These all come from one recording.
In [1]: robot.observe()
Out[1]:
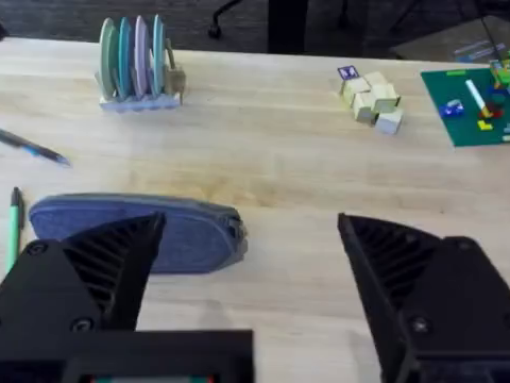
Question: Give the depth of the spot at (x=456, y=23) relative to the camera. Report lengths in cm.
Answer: 213.8 centimetres

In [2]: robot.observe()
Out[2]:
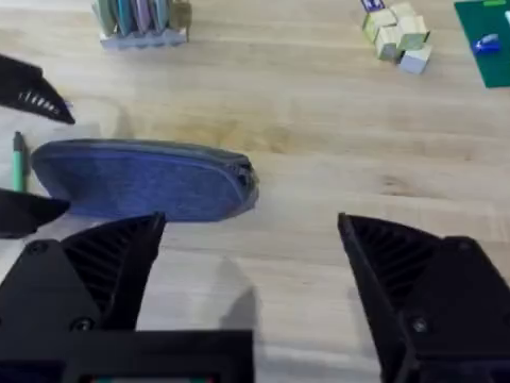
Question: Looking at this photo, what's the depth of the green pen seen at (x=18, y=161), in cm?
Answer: 48.3 centimetres

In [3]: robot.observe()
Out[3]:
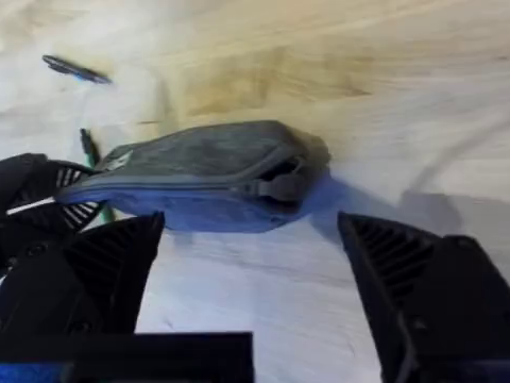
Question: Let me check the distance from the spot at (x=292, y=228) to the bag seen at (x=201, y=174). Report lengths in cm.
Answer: 9.3 centimetres

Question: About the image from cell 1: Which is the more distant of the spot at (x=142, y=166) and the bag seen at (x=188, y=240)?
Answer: The spot at (x=142, y=166)

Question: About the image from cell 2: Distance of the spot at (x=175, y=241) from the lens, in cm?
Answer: 44.7 centimetres

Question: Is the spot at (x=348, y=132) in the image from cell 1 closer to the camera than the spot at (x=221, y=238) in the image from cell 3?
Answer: No

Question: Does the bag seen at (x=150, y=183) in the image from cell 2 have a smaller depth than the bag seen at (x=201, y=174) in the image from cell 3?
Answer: No

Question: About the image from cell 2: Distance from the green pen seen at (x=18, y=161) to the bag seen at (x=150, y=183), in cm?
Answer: 20.2 centimetres

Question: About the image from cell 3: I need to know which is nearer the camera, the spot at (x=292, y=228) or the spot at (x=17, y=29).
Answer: The spot at (x=292, y=228)

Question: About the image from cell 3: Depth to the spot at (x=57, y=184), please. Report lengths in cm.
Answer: 32.5 centimetres

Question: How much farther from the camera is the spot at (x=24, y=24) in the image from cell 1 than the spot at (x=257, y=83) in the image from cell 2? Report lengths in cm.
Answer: 164.0 centimetres

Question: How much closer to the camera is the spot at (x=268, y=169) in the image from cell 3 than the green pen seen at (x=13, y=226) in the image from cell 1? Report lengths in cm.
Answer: 23.8 centimetres

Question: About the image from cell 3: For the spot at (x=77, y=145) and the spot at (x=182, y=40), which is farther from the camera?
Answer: The spot at (x=77, y=145)

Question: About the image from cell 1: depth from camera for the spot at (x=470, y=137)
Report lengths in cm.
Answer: 58.3 centimetres

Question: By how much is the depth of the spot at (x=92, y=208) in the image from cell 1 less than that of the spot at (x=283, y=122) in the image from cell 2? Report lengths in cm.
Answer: 9.9 centimetres

